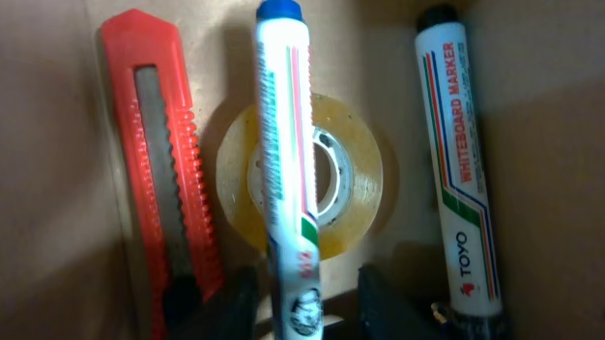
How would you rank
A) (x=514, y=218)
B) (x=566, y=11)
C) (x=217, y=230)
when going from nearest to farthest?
1. (x=566, y=11)
2. (x=514, y=218)
3. (x=217, y=230)

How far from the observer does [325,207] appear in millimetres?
108

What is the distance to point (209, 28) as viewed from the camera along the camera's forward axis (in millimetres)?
109

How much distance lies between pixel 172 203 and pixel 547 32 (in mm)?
120

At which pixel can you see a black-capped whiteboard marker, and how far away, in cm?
[460,169], 10.2 cm

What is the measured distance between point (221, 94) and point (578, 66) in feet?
0.328

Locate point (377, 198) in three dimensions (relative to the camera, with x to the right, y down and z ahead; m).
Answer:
(0.026, 0.010, 0.107)

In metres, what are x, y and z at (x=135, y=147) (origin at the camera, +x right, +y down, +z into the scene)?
(-0.056, -0.008, 0.106)

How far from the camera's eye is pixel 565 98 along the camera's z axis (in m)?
0.074

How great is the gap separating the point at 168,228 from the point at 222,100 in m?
0.049

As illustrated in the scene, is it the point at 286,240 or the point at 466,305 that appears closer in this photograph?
the point at 286,240

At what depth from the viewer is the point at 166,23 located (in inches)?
3.92

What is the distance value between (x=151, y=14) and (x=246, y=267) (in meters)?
0.091

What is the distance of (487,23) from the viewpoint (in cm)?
9.7

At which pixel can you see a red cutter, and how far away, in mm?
(160, 159), 108 mm

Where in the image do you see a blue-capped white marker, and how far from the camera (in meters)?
(285, 141), 0.079 meters

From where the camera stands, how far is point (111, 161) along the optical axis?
4.39 inches

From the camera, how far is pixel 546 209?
8.3 centimetres

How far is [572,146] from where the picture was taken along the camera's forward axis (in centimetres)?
7.4

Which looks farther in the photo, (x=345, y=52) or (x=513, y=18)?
(x=345, y=52)
